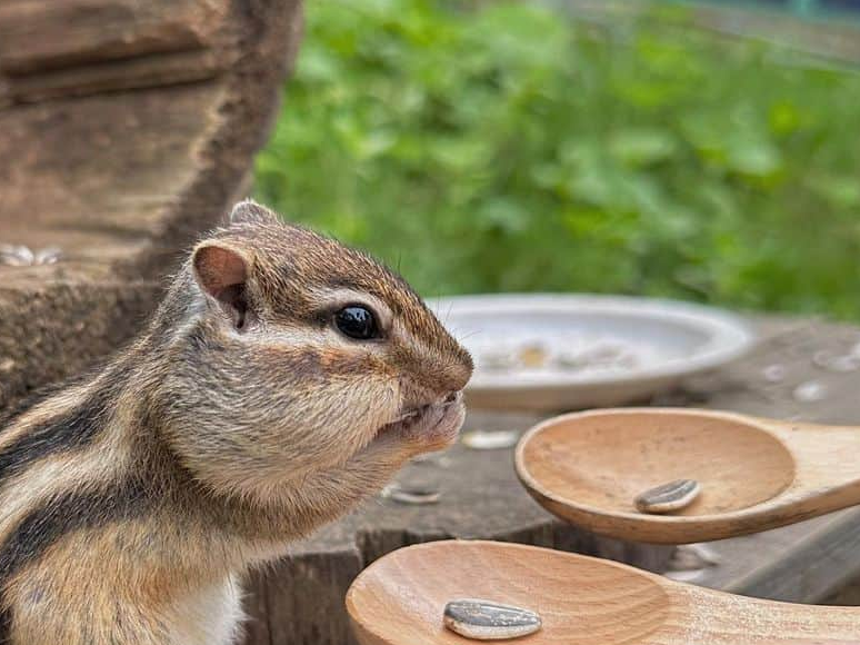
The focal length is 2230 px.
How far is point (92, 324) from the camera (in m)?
0.45
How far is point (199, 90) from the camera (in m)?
0.47
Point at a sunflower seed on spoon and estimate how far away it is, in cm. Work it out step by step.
Position in the image: (490, 619)
Opposite edges: (441, 615), (540, 626)
Apparent span = sqrt((540 - 441)**2 + (626 - 615)**2) = 100 px
Real span ~ 1.7 cm
Distance from the camera = focal length * real span / apparent span = 2230 * 1.7 / 100 = 37.9 cm
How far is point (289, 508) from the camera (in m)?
0.39
